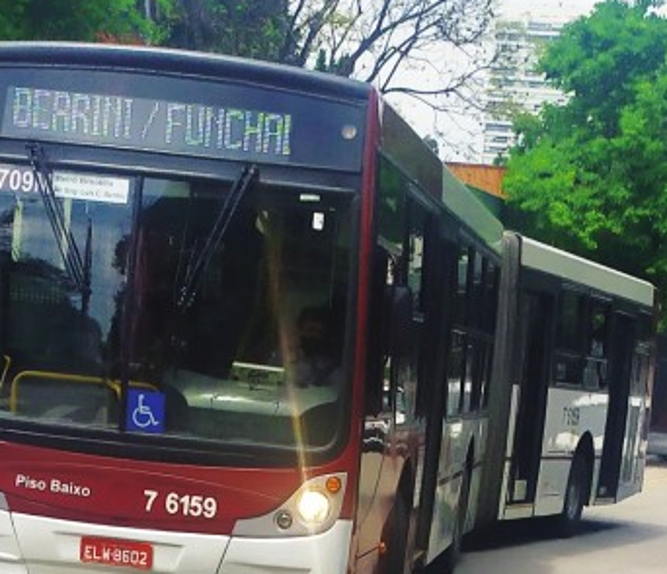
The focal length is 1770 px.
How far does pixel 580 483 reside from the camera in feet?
71.8

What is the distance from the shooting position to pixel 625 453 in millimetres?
23513

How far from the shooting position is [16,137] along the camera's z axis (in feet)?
30.6

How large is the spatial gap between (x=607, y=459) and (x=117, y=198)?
1474 cm

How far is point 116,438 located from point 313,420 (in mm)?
1027

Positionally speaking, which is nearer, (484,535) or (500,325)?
(500,325)

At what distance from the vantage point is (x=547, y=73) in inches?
1866

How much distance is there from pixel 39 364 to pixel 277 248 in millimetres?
1389

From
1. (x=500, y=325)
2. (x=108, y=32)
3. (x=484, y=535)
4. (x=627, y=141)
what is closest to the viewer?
(x=500, y=325)

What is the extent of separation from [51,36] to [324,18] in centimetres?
1895

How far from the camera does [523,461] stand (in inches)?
739

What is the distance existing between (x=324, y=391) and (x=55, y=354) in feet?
4.66

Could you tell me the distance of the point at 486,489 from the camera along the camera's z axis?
17.3m

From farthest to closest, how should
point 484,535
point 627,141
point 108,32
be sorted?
point 627,141
point 108,32
point 484,535

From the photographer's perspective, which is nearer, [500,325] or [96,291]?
[96,291]

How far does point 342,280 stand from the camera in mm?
9144

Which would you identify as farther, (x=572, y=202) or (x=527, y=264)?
(x=572, y=202)

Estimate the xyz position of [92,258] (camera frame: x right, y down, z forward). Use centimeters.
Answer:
(-125, -15, 913)

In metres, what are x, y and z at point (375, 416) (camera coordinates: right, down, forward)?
(0.23, 0.71, 9.64)

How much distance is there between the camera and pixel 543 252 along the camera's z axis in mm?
18805

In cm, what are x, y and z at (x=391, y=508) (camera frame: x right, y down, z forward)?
(35, 134, 1071)

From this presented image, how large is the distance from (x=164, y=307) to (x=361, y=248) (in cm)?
106

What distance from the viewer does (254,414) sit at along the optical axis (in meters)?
9.12
